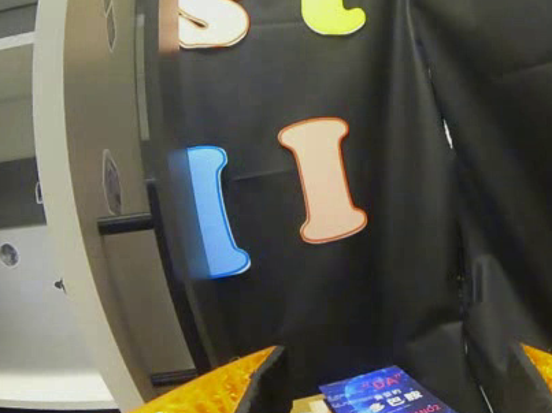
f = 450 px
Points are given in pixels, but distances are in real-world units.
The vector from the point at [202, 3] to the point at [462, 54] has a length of 61.8cm.
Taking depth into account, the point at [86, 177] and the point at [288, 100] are 84.1cm apart.
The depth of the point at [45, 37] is 15.4cm.
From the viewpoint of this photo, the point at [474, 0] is 75.5cm away.
